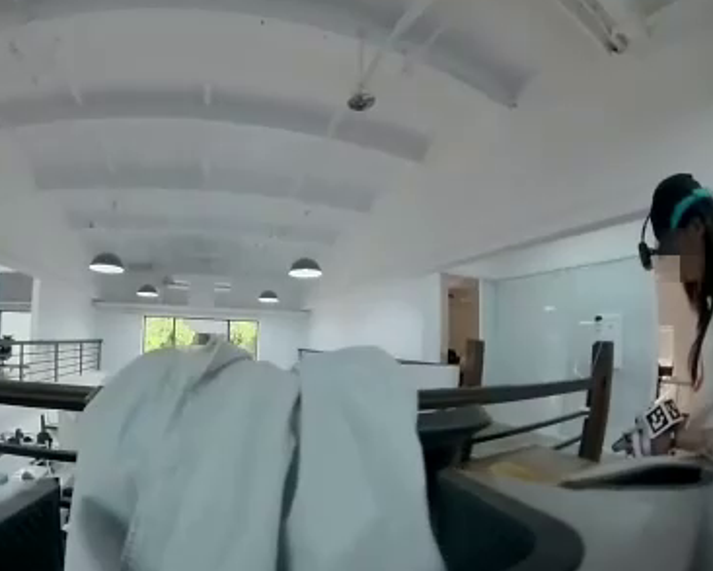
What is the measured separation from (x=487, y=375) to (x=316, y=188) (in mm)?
4591

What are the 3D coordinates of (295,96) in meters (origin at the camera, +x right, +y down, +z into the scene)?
(-0.585, -2.227, 3.169)

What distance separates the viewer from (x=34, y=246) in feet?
10.23

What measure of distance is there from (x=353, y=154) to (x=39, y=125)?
438.6 centimetres

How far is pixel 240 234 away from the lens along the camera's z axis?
18.781ft

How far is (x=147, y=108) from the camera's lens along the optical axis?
273.8cm

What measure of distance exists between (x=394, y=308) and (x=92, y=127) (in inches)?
220.07

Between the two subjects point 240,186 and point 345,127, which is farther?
point 240,186

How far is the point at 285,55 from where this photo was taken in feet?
8.46

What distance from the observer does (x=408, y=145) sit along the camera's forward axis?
164.88 inches

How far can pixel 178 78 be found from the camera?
2.55 metres

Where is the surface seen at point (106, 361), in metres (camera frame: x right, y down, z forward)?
(-6.576, 1.926, 5.739)

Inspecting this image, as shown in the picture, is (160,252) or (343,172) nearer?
(343,172)

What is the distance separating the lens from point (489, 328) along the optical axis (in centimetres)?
553.4

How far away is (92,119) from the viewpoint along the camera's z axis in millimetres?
2532

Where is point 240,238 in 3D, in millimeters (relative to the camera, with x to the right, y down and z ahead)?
(-2361, -1037, 5815)

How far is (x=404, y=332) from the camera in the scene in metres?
5.30

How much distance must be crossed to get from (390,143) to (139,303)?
6768 mm

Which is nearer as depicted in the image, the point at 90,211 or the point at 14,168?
the point at 14,168

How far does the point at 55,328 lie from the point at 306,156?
245.59 inches

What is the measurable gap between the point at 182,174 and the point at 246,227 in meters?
1.74
